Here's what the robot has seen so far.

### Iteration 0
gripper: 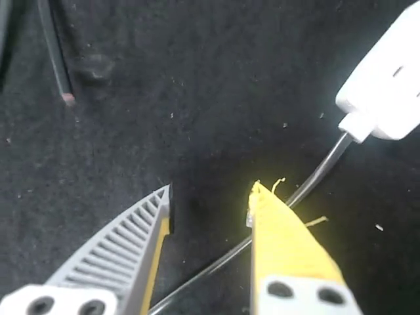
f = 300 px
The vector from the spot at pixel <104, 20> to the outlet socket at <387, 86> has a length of 11.8 cm.

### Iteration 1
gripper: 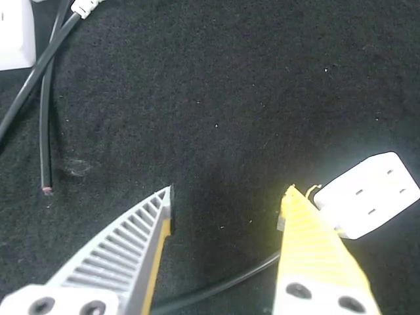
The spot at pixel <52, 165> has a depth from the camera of 15.9 cm.
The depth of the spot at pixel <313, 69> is 19.4 cm.
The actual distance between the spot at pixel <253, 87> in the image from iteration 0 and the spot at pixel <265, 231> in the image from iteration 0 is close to 6.3 cm.
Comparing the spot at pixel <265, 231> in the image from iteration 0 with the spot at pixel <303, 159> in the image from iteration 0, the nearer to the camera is the spot at pixel <265, 231> in the image from iteration 0.
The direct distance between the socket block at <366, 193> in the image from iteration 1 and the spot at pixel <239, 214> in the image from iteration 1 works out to 6.8 cm.
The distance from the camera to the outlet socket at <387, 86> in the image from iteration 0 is 11.4 cm.
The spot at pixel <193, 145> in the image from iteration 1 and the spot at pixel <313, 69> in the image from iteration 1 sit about 9.4 cm from each other.
